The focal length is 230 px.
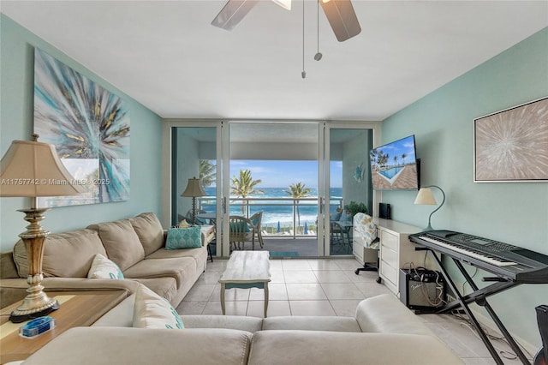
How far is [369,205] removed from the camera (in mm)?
4496

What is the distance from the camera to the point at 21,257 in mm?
1662

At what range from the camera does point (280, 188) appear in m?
5.33

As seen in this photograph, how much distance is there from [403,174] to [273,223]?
116 inches

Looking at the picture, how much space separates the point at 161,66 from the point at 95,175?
1378 millimetres

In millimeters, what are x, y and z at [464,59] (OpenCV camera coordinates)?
(1833, -1182, 2227)

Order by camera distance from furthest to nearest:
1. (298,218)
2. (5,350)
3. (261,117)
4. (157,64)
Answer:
1. (298,218)
2. (261,117)
3. (157,64)
4. (5,350)

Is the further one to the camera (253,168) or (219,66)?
(253,168)

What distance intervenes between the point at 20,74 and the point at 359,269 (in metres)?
4.33

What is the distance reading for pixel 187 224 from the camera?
375 cm

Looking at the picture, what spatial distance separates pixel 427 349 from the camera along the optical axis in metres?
0.71

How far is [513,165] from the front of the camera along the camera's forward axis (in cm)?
195

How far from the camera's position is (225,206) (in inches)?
170

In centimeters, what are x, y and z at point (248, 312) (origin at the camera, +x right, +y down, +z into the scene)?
(-27, 140, 251)

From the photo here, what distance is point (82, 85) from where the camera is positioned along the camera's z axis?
2.36m

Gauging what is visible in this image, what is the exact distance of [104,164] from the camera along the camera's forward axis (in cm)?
266

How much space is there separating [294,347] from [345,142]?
165 inches

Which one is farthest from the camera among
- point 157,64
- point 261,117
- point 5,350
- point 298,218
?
point 298,218

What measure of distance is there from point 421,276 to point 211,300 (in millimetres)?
2427

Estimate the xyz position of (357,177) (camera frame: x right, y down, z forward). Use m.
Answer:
(1.62, -0.09, 4.48)

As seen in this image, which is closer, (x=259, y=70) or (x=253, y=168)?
(x=259, y=70)

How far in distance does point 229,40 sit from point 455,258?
272 centimetres

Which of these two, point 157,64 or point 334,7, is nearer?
point 334,7
